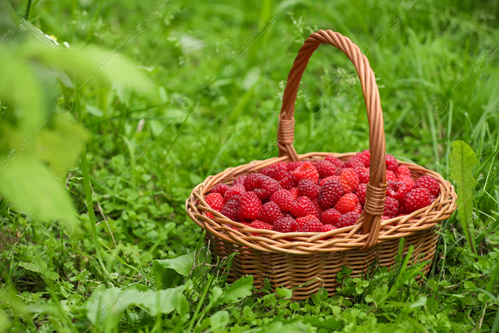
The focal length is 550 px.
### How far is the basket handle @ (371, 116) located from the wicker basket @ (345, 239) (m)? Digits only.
0.090

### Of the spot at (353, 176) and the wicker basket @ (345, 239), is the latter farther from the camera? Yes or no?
No

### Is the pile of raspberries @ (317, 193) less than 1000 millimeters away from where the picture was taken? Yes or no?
Yes

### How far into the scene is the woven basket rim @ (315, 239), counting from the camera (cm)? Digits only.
39.5

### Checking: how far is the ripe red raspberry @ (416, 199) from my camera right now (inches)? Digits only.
17.3

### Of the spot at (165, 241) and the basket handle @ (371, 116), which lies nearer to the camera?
basket handle @ (371, 116)

